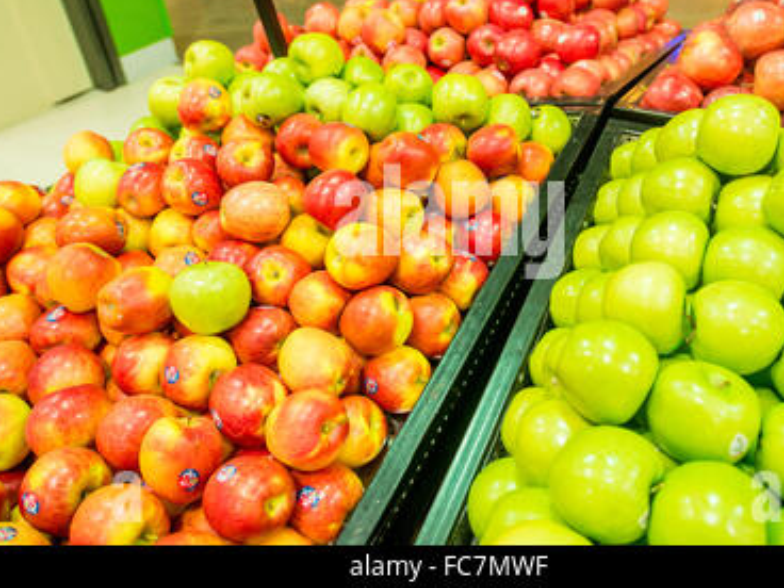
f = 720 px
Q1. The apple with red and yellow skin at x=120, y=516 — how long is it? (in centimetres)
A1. Along its longest axis, the apple with red and yellow skin at x=120, y=516 measures 7.0 cm.

